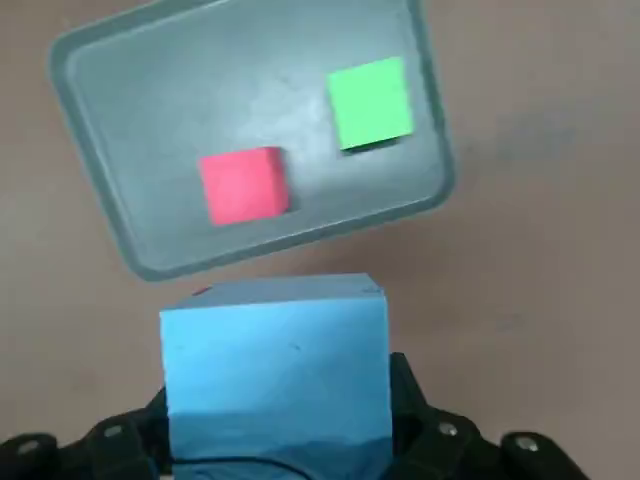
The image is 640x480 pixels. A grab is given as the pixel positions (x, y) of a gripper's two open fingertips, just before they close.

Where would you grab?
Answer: [[322, 118], [414, 97]]

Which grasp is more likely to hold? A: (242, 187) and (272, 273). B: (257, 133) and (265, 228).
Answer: B

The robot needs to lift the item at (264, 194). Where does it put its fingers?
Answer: [[238, 143], [258, 223]]

